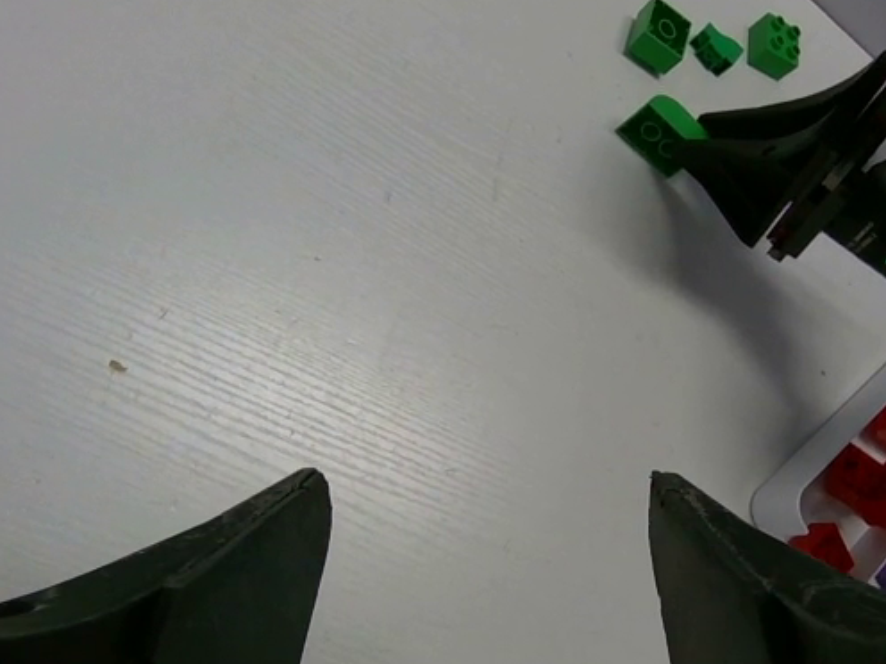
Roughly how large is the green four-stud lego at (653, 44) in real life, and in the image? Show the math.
Actual span ≈ 4.2 cm
Opposite edges: (639, 65), (678, 11)
Span in the image = √((678 - 639)² + (65 - 11)²) = 67 px
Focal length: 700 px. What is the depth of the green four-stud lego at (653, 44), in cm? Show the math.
Depth = focal length · actual span / span in the image = 700 · 4.2 / 67 = 43.9 cm
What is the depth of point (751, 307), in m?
0.47
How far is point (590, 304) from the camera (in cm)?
41.2
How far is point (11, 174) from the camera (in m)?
0.29
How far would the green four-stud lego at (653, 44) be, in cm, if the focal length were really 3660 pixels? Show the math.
Depth = focal length · actual span / span in the image = 3660 · 4.2 / 67 = 229.4 cm
